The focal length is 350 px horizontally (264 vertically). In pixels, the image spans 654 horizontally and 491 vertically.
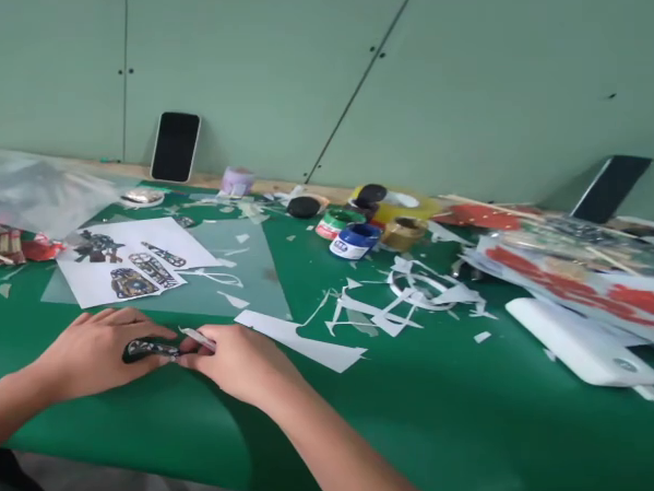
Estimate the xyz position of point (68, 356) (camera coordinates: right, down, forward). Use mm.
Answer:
(-192, 113, 222)

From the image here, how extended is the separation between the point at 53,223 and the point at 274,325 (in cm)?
36.8

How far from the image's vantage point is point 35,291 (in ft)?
1.038

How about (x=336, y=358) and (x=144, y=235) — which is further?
(x=144, y=235)

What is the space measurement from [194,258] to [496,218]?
0.614 m

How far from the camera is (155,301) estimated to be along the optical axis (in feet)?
1.228

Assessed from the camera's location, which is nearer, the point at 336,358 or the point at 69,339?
the point at 69,339

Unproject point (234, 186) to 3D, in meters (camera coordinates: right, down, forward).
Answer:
(-0.158, -0.147, 0.684)

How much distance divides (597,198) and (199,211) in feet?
2.737

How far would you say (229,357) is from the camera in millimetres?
275

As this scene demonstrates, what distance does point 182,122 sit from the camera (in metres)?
0.685

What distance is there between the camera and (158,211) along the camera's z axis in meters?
0.571

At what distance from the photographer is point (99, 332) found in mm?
254

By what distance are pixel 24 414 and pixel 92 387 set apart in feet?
0.188

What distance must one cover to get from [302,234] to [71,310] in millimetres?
424

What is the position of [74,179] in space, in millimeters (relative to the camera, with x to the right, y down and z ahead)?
(-428, -179, 569)

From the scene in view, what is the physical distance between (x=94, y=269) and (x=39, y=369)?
216mm

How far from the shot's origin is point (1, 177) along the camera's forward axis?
0.478 metres

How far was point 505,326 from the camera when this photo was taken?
1.943 feet

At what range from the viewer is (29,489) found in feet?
0.832

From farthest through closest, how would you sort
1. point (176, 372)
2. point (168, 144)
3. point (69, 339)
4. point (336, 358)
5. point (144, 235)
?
point (168, 144)
point (144, 235)
point (336, 358)
point (176, 372)
point (69, 339)

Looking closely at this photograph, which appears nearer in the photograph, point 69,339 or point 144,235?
point 69,339

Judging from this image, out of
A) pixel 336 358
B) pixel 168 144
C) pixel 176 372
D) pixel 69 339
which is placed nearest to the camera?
pixel 69 339
